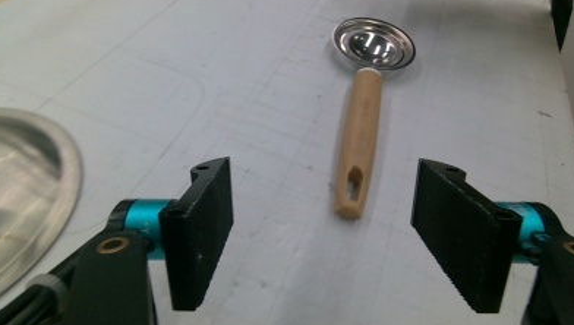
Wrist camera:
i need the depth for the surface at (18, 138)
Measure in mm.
209 millimeters

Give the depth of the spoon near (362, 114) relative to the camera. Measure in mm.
218 millimeters

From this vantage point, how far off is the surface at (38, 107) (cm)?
22.6 centimeters

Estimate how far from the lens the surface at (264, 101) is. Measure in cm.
24.5 centimeters

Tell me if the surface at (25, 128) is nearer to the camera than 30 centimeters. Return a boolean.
true

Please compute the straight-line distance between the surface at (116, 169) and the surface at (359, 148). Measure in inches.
6.1 inches

